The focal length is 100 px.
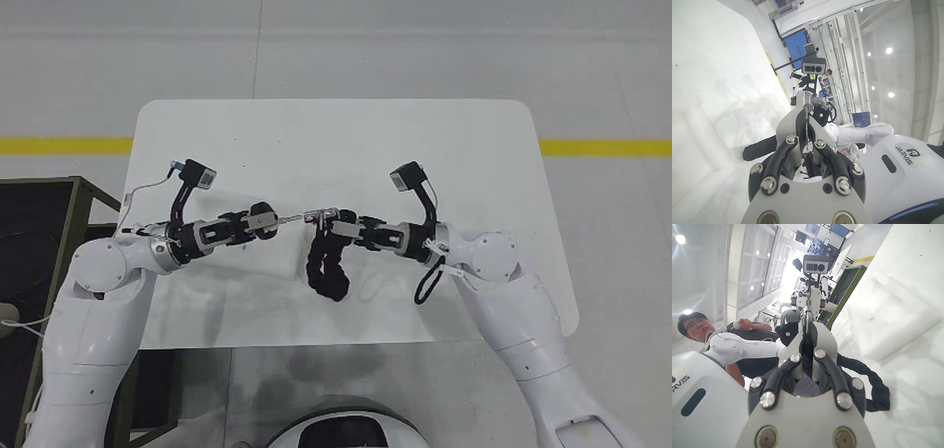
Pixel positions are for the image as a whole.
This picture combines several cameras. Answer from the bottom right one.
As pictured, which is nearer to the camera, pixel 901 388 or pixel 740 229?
pixel 901 388

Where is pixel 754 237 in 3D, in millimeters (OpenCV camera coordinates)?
(-2448, -4331, 4379)

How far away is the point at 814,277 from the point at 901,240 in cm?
34.6

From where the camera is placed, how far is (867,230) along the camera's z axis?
118.96 inches

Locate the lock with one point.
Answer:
[790, 316]

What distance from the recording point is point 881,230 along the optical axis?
2137mm

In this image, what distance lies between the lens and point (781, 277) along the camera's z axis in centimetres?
651.5

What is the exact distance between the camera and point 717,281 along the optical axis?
397.6 cm

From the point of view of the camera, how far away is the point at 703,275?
3.396 metres

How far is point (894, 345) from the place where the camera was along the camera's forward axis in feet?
0.681

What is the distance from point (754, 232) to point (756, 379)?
657.5 cm

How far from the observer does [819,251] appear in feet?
15.890

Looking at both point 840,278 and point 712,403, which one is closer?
point 712,403

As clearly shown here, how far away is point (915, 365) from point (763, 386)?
0.253 metres

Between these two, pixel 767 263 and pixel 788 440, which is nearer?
pixel 788 440

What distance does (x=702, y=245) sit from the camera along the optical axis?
2955 mm

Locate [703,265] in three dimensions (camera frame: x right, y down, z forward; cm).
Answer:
(-369.7, -236.7, 326.9)

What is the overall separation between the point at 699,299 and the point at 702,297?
13.0 cm
